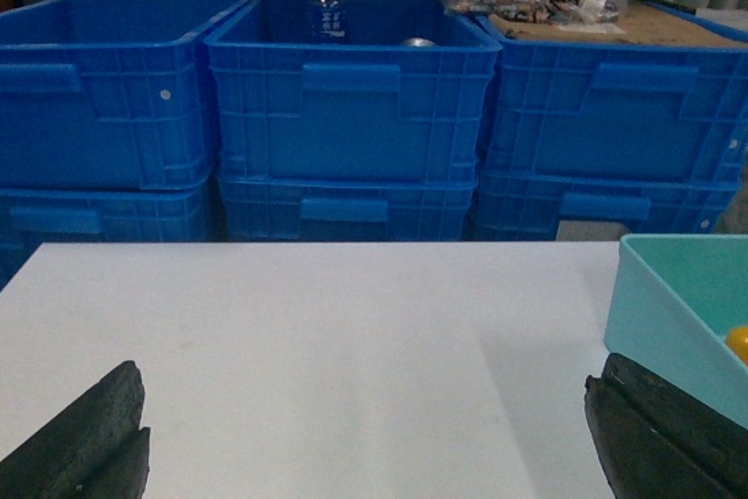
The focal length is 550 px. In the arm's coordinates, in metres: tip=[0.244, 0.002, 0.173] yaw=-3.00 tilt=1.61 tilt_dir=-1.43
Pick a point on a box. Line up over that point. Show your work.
Box: pixel (679, 314)
Spot straight below the gripper: below the image
Error right in the image: about 0.225 m
Error up in the image: about 0.216 m
Image right, in the arm's axes = (cos(yaw), sin(yaw)) = (cos(-3.00), sin(-3.00)) = (-0.990, -0.141)
Image up, in the arm's axes = (-sin(yaw), cos(yaw)) = (0.141, -0.990)
Move = error right * image right + error up * image up = 0.225 * (-0.990, -0.141) + 0.216 * (0.141, -0.990) = (-0.192, -0.246) m
New position = tip + move = (0.244, 0.002) + (-0.192, -0.246) = (0.052, -0.244) m
Distance to move = sqrt((-0.192)^2 + (-0.246)^2) = 0.312 m
Lined up before moving (within 0.02 m)? 0.312 >= 0.02, so no
